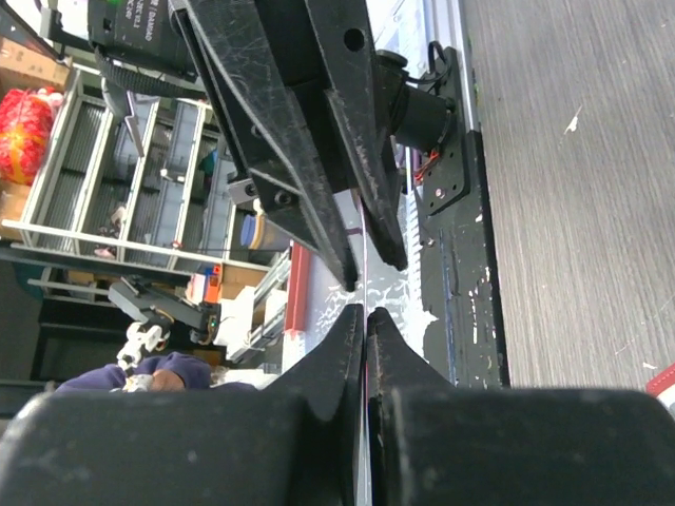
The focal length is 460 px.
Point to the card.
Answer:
(364, 258)

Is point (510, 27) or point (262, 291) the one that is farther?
point (262, 291)

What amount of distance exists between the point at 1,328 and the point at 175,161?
187.3cm

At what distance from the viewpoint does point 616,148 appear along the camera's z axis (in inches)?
11.98

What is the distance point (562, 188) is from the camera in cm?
34.3

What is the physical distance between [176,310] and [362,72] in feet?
3.456

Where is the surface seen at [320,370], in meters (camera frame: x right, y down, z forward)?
(-0.003, 0.023, 0.089)

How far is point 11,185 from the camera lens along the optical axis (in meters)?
3.656

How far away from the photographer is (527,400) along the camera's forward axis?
0.106 feet

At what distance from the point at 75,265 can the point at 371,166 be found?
168.40 inches

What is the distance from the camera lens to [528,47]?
0.410 m

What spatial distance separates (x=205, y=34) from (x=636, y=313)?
0.280 metres

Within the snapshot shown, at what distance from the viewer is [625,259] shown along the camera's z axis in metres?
0.283

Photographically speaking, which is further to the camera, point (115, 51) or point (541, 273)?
point (541, 273)

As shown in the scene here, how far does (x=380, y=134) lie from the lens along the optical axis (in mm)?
151

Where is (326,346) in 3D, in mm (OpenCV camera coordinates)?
(-2, 21, 104)

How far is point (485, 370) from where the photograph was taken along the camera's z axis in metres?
0.381

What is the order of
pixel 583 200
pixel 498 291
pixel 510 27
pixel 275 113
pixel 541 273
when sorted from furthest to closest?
pixel 510 27, pixel 498 291, pixel 541 273, pixel 583 200, pixel 275 113
